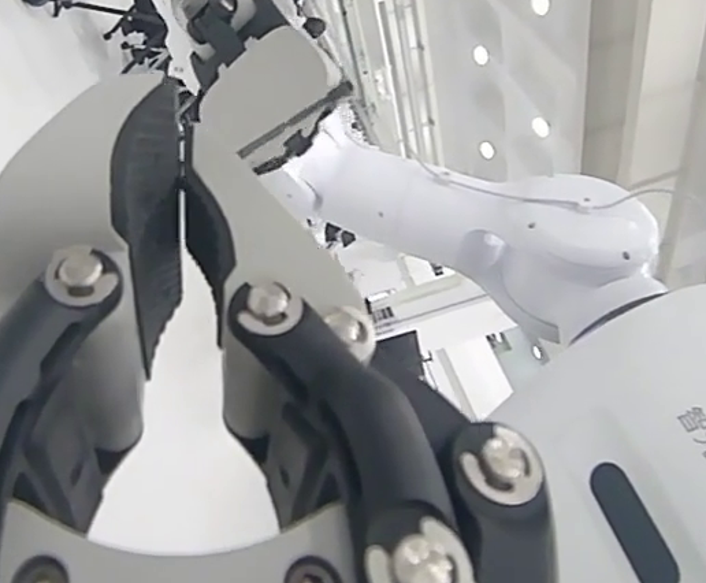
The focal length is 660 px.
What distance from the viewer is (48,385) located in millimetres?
77

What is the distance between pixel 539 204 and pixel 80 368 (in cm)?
53.3

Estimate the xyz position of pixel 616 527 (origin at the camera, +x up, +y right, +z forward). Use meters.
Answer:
(-0.123, 0.137, 0.428)

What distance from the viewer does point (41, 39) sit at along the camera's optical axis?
8.505ft

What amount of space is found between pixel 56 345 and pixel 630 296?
1.775ft

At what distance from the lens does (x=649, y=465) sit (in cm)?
42.6

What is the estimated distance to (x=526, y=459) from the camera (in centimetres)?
8.5

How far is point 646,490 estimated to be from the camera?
1.386 feet

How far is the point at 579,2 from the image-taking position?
5.015m

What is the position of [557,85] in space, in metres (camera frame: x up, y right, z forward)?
(1.698, 1.688, 5.731)

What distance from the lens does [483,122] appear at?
21.196 feet

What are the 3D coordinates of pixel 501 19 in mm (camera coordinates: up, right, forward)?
(2259, 1278, 5612)

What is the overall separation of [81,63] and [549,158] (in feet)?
14.143

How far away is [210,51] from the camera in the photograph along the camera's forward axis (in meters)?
0.269

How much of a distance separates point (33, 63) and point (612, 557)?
2.701 metres

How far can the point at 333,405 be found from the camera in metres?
0.082

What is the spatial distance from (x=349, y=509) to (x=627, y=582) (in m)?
0.386

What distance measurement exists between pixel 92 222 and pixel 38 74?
2.838 meters
